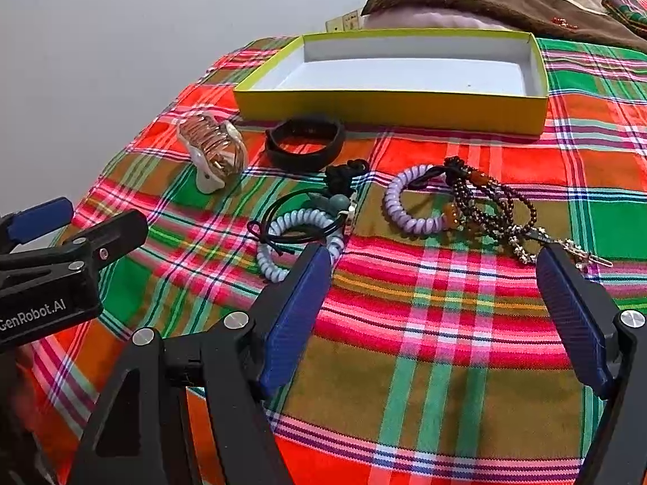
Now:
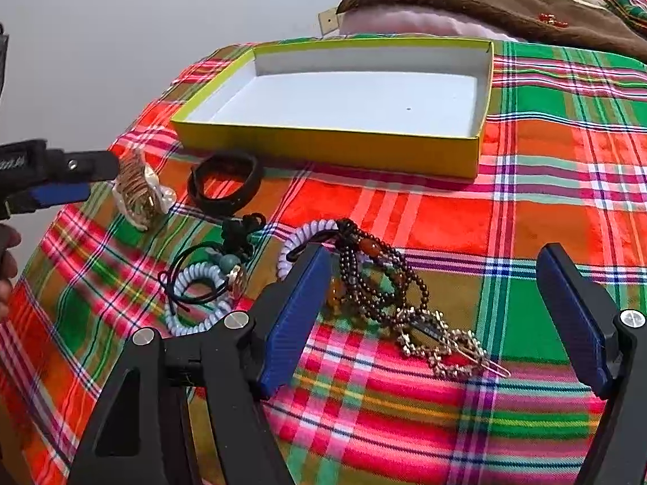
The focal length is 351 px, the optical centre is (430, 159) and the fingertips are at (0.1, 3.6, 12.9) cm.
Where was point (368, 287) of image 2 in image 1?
[480, 212]
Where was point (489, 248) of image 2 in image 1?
[568, 181]
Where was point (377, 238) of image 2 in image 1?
[482, 172]
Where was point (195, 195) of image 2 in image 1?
[277, 152]
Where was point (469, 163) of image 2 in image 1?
[537, 121]
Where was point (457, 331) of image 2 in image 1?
[559, 241]
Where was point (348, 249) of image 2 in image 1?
[461, 180]
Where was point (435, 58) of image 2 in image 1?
[481, 46]
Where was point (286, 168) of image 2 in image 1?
[367, 131]
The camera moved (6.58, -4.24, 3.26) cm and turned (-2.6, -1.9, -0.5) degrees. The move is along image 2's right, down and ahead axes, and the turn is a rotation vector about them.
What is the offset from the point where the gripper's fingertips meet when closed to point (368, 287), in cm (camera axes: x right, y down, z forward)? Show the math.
In image 1: (480, 212)
Lens distortion: small
With the camera's turn undone = (480, 212) rotated by (2.6, 1.9, 0.5) degrees = (491, 197)
Shift in x = 491 - 368 = 123 px
Pixels from centre = 491 - 430 = 61 px
Depth = (focal length * move right - pixels from centre * move ahead) / shift = (351 * 6.58 - 61 * 3.26) / 123 = (2309.58 - 198.86) / 123 = 2110.72 / 123 = 17.2 cm
Right of the camera ≈ -3.2 cm
Down from the camera ≈ 6.7 cm
From the fingertips = (right, down, depth) - fingertips = (-3.2, 6.7, 17.2) - (0.1, 3.6, 12.9) = (-3.3, 3.1, 4.3) cm
Between the fingers? no
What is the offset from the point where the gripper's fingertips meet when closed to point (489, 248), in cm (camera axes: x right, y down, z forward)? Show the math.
In image 1: (568, 181)
Lens distortion: too large to triangulate
Estimated depth ≈ 18.2 cm
Right of the camera ≈ 3.2 cm
Down from the camera ≈ 4.8 cm
From the fingertips = (right, down, depth) - fingertips = (3.2, 4.8, 18.2) - (0.1, 3.6, 12.9) = (3.1, 1.2, 5.3) cm
Between the fingers? no
